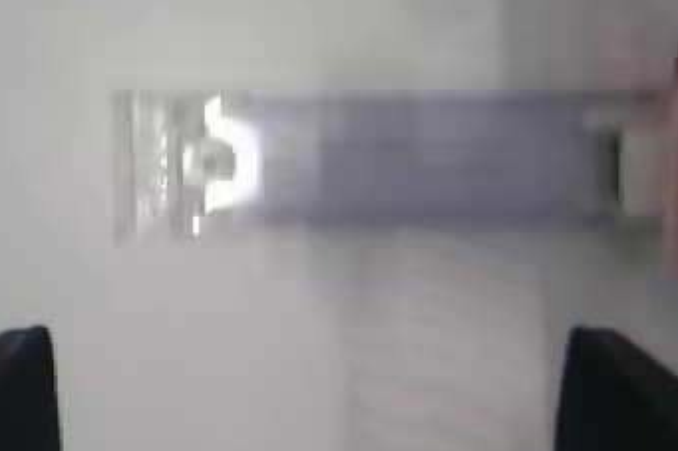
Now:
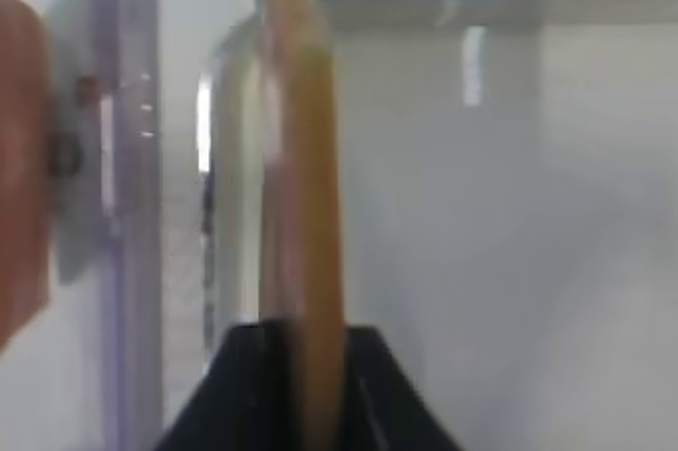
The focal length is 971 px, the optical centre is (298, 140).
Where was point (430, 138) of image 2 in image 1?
out of view
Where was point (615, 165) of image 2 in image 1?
out of view
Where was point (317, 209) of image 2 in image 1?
moved
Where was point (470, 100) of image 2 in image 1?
out of view
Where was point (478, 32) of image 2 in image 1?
out of view
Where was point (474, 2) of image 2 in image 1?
out of view
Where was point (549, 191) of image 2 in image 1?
out of view
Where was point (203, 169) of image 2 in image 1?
out of view
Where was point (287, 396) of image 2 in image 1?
on the gripper
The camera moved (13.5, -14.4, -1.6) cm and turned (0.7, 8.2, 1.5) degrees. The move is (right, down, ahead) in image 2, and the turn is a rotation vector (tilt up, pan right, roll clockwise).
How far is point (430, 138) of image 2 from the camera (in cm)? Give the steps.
In image 1: out of view, so can't triangulate
Depth by eye ≈ 28.4 cm
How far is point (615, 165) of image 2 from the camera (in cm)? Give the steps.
In image 1: out of view, so can't triangulate
Depth by eye ≈ 28.7 cm
